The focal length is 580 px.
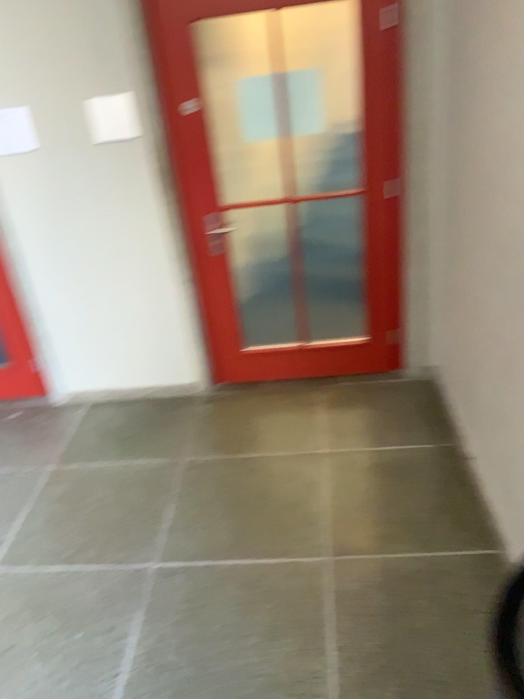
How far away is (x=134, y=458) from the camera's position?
10.1 ft

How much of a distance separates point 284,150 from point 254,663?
2.33 metres

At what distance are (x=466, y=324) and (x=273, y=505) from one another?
1190 millimetres

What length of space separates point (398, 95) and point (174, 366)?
1.93m

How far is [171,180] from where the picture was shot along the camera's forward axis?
3.02 meters

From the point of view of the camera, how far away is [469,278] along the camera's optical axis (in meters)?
2.50

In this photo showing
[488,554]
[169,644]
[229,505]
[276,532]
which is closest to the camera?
[169,644]

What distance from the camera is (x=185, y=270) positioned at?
326cm

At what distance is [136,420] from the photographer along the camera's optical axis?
11.1 ft

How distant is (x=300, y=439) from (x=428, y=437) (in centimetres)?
65

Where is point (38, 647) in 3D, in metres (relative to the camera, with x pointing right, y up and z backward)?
(-0.83, -1.11, -2.16)

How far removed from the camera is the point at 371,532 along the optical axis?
2432 millimetres

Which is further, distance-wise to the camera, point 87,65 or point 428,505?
point 87,65

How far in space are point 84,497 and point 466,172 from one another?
2.29 m

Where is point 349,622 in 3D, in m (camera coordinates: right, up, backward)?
(0.31, -0.98, -2.08)

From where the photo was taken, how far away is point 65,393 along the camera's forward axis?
12.0 ft

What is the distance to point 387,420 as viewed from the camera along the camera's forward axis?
10.2 feet

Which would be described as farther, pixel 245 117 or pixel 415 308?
pixel 415 308

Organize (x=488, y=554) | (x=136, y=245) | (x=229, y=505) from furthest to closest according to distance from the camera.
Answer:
(x=136, y=245) > (x=229, y=505) > (x=488, y=554)

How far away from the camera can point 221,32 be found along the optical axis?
8.98 ft

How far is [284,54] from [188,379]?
6.15ft

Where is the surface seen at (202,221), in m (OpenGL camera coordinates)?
(-0.33, 0.68, -3.14)
